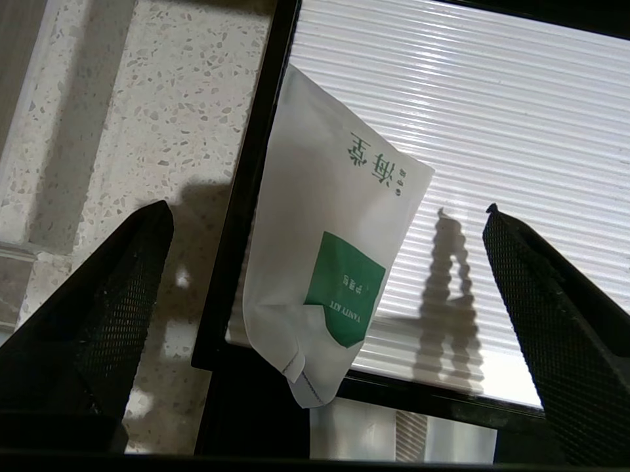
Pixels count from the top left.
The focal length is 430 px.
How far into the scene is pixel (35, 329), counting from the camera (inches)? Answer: Depth: 2.8 inches.
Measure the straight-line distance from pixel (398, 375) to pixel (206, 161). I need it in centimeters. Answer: Roughly 14.2 centimeters in a straight line.
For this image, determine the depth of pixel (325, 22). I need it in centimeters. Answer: 16.6 centimeters, roughly.
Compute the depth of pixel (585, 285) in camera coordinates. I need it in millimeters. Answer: Approximately 86 millimeters.
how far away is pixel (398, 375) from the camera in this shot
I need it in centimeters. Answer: I'd say 14.2 centimeters.
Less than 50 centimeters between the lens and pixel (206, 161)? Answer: yes
